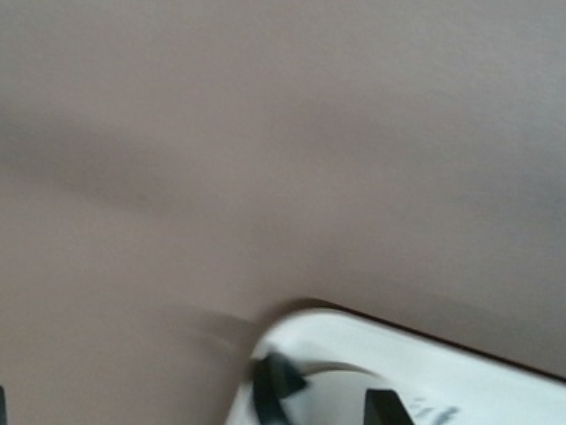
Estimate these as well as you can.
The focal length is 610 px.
Operator: Give me the depth of pixel (x=69, y=132). Give it in cm. A rough figure will do. Number only.
Robot: 28
Operator: Pixel (x=188, y=320) is how far from the camera, in cm? A rough figure will do. Number only.
Robot: 32
Operator: Where along the depth axis is pixel (x=245, y=141), counting from the camera, in cm? A rough figure will do. Number only.
Robot: 29
Operator: What distance is there between pixel (x=483, y=364) and pixel (x=58, y=98), in cm? A rough figure will do. Number only.
Robot: 25
